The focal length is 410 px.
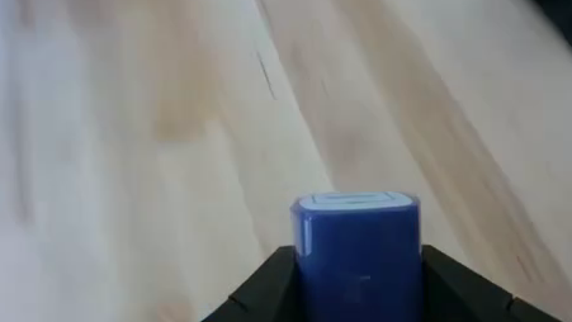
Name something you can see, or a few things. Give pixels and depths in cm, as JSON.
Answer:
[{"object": "blue plug", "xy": [357, 274], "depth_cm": 8.3}]

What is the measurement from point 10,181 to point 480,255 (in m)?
0.28

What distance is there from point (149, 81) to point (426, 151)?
18.1 centimetres

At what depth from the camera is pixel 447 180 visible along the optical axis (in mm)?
191

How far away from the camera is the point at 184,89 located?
265 millimetres

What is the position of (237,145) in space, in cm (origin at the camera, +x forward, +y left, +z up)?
(23.6, 2.6, 0.8)

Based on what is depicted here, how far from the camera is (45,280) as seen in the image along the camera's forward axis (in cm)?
23.8

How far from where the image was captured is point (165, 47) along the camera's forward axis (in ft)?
0.94

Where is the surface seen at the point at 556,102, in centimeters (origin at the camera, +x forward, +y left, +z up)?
(19.0, -13.2, 2.9)

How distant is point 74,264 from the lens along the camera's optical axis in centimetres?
23.7

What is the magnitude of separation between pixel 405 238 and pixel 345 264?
0.54 inches

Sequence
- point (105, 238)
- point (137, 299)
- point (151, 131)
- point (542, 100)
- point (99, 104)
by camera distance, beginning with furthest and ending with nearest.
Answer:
point (99, 104)
point (151, 131)
point (105, 238)
point (137, 299)
point (542, 100)

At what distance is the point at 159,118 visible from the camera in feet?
0.86

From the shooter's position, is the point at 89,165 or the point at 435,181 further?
the point at 89,165

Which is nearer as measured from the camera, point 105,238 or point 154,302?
point 154,302

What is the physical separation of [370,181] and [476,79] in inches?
3.06

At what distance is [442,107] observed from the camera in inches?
8.18

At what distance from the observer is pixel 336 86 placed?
0.761ft
